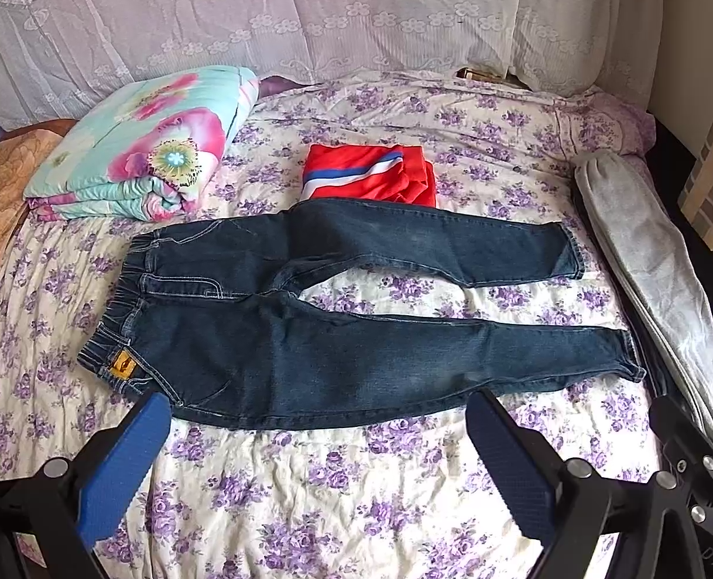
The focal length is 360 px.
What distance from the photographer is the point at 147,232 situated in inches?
20.32

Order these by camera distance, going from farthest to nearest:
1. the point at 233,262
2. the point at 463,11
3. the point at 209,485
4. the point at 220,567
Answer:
the point at 463,11, the point at 233,262, the point at 209,485, the point at 220,567

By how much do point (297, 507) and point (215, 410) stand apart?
0.14 m

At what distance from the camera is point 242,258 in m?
0.47

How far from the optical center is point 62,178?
491 mm

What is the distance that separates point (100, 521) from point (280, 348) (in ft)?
1.12

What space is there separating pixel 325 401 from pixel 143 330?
244 mm

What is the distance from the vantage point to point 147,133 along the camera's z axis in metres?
0.52

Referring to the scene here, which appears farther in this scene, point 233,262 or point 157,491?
point 233,262

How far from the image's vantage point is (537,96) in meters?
0.64

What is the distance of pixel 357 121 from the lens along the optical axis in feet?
2.29

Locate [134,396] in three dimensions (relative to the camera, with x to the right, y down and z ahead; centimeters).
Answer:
(-25.1, 12.4, 34.0)

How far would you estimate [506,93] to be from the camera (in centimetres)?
64.4

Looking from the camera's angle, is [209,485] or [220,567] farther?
[209,485]

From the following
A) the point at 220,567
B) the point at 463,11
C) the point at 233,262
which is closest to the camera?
the point at 220,567

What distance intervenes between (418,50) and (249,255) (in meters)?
0.57

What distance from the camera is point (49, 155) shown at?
53.4cm

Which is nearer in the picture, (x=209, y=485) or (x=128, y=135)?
(x=209, y=485)

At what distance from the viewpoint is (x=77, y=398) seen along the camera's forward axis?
13.32 inches

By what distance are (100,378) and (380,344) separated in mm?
340

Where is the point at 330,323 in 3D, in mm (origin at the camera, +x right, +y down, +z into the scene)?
(-31, 40, 422)

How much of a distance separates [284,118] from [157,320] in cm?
54.0

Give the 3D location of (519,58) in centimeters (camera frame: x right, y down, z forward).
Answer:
(37.5, -50.5, 61.1)
